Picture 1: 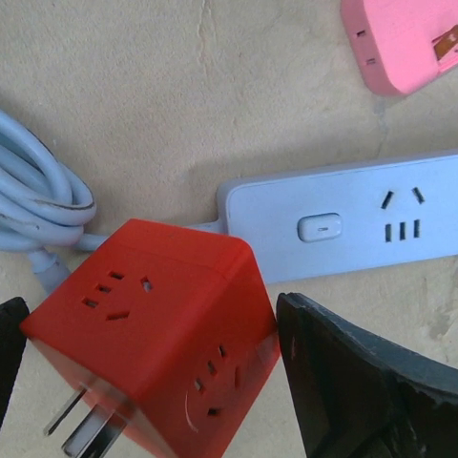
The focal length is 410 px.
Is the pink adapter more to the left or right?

Right.

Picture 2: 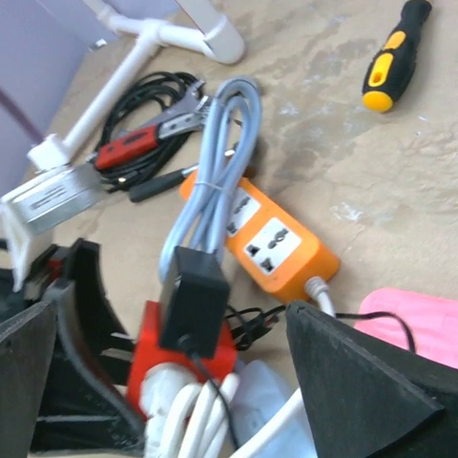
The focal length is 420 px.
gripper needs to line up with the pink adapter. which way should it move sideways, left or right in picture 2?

Right.

